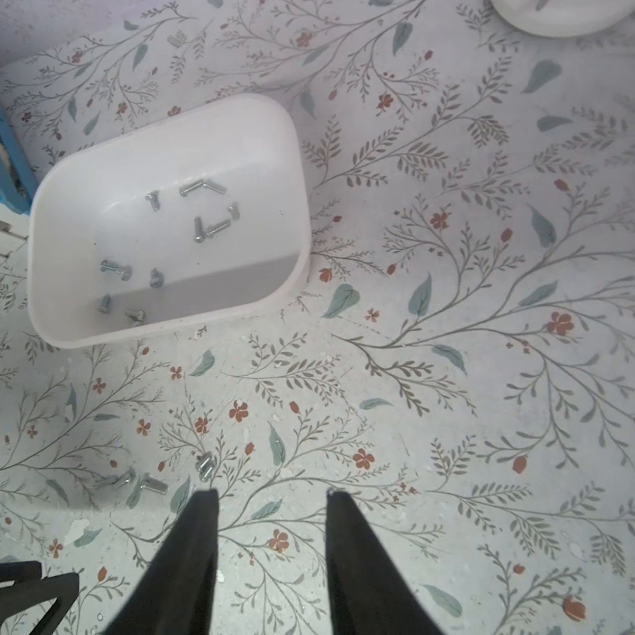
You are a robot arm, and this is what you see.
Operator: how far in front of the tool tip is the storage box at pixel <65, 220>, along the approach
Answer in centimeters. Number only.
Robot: 28.0
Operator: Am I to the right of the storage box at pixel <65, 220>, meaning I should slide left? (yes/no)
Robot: Yes
